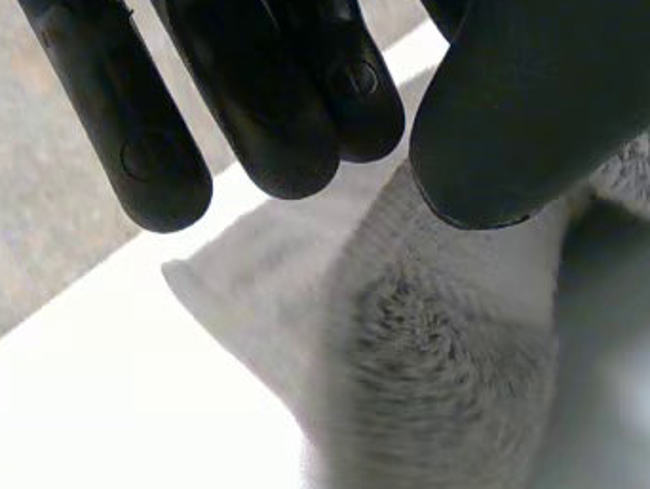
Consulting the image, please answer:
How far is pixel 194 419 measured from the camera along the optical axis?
309mm

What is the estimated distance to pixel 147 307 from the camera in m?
0.46

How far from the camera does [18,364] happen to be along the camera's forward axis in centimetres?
53.0

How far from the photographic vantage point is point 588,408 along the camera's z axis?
0.625ft

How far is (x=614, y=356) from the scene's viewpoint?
19.9 centimetres

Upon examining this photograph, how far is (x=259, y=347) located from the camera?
327 mm

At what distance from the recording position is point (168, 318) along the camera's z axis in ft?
1.38

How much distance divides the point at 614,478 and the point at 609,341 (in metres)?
0.04

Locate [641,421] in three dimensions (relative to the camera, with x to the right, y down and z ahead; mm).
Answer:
(77, 43, 177)

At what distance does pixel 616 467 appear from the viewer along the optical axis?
0.17 m

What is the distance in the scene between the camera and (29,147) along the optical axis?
23.26 inches

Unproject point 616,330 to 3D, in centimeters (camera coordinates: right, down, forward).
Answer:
(8.2, 2.4, 20.5)

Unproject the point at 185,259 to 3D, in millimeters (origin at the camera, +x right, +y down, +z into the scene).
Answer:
(-89, 9, 488)
